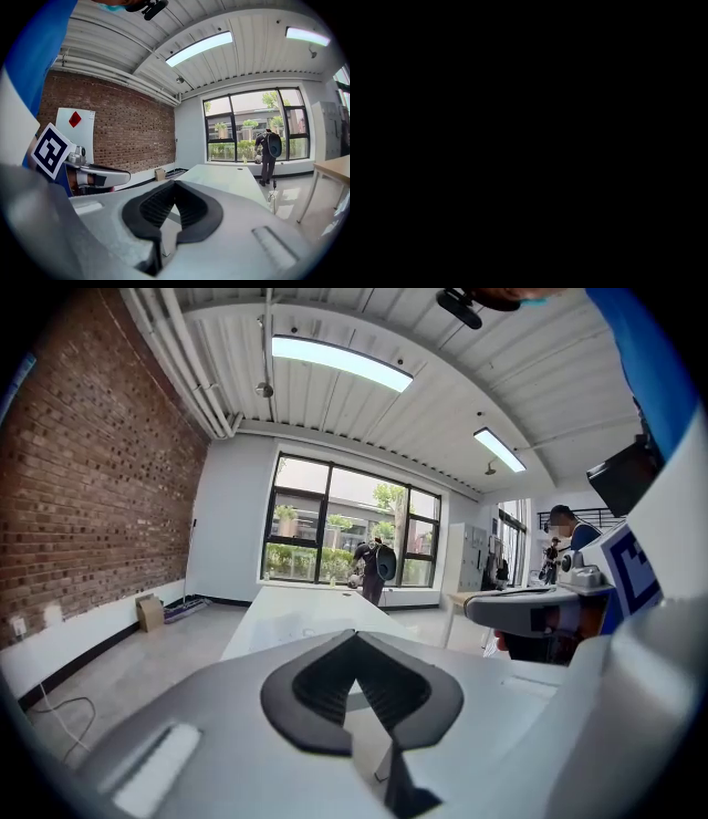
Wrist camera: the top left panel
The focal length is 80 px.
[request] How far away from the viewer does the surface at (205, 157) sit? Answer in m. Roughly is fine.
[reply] Roughly 2.6 metres from the viewpoint.
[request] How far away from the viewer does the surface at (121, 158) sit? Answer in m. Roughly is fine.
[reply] Roughly 1.6 metres from the viewpoint.
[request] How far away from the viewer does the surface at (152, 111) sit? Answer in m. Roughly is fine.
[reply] Roughly 2.4 metres from the viewpoint.
